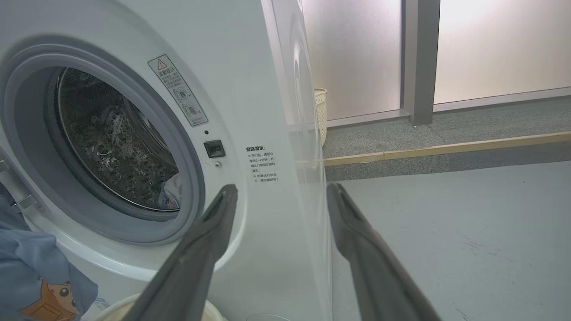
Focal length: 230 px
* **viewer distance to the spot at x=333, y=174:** 974 mm.
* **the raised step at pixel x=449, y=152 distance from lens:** 862 mm.
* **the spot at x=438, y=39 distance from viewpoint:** 892 mm.
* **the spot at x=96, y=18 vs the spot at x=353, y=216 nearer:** The spot at x=353, y=216.
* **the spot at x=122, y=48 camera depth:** 232 mm.
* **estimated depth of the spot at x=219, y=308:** 425 mm.
